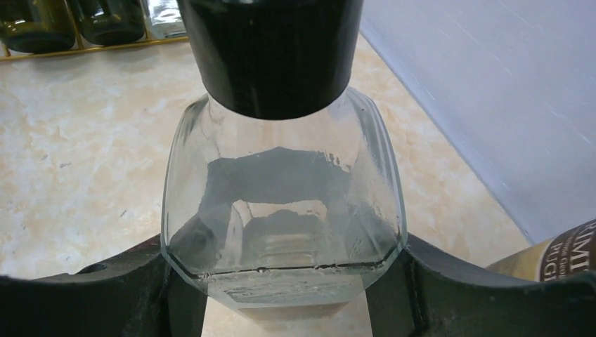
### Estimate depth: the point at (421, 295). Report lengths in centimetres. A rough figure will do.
About 7 centimetres.

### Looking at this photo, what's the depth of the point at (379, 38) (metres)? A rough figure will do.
That's 0.42 metres.

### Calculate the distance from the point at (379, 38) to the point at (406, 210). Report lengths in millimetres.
They're about 259 millimetres apart.

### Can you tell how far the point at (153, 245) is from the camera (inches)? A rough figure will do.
The depth is 4 inches.

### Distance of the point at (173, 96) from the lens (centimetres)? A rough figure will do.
Roughly 36 centimetres from the viewpoint.

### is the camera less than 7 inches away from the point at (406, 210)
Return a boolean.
false

